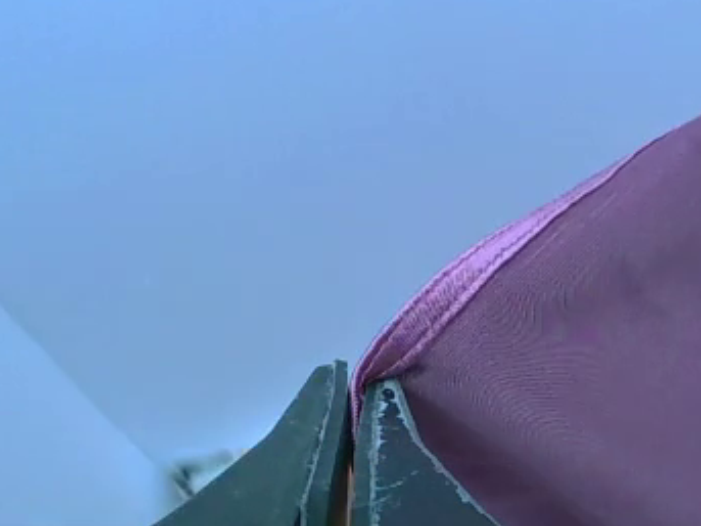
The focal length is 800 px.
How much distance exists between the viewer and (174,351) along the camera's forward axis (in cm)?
65.0

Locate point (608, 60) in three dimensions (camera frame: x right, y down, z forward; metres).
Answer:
(0.177, -0.139, 0.534)

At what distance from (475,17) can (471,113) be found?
7.1cm

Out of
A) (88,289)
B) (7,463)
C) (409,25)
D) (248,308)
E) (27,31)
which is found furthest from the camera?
(248,308)

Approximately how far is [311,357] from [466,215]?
7.26 inches

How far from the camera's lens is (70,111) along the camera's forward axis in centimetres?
49.3

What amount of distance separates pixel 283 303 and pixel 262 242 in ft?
0.217

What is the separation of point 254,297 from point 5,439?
19.8 cm

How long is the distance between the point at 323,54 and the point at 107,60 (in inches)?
5.06

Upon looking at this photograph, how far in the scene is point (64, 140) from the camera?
1.660 feet

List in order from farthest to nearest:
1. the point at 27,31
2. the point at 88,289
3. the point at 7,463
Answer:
the point at 88,289 → the point at 7,463 → the point at 27,31

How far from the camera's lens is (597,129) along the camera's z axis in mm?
572

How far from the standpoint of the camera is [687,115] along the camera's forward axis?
57.8 cm

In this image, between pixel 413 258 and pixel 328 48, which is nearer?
pixel 328 48

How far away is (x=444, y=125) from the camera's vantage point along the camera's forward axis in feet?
1.798

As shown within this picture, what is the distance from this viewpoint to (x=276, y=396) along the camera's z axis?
27.91 inches

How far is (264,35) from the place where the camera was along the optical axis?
48.2cm

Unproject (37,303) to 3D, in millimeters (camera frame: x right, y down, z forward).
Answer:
(-226, 30, 591)

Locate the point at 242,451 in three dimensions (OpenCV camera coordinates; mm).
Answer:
(-100, 176, 753)

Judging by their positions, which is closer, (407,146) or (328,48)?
(328,48)

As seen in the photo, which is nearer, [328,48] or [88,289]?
[328,48]

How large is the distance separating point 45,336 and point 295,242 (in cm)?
20.2

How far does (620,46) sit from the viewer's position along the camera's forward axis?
528mm
